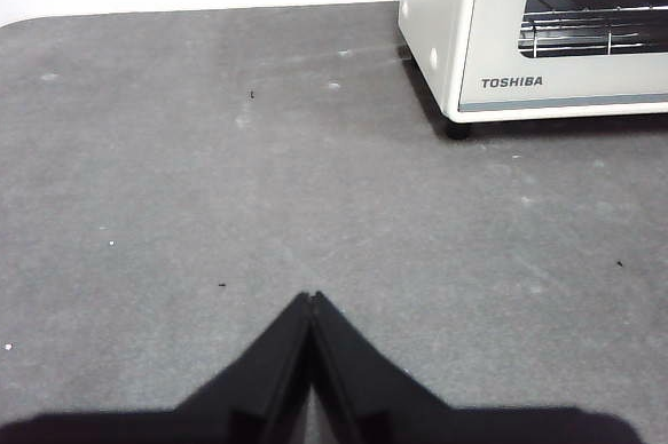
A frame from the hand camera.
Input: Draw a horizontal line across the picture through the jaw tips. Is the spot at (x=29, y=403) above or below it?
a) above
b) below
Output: b
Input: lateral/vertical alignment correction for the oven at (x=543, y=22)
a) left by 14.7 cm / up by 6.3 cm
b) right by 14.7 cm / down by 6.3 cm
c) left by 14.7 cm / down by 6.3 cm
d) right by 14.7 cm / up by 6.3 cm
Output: d
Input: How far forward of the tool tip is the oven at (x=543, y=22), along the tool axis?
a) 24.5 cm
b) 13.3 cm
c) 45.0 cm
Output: a
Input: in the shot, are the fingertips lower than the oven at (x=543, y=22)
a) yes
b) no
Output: a
